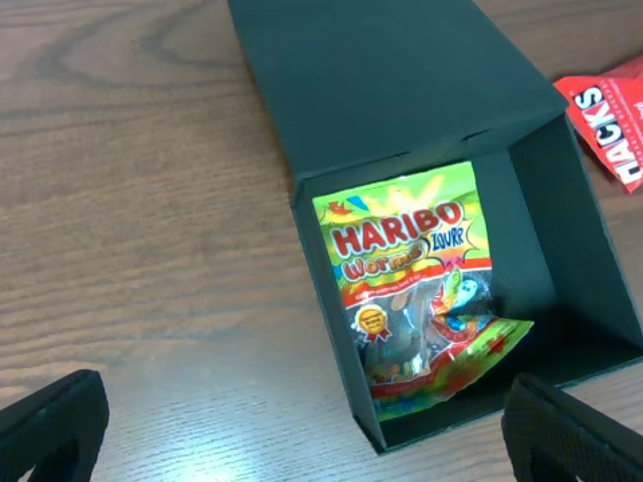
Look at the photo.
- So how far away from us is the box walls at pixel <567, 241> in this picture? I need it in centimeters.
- about 34.6 centimeters
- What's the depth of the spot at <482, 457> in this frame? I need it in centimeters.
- about 35.8 centimeters
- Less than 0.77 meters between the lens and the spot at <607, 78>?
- yes
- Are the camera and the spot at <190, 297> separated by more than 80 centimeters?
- no
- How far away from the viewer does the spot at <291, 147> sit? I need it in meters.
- about 0.292 meters
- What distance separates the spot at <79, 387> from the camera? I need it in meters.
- about 0.083 meters
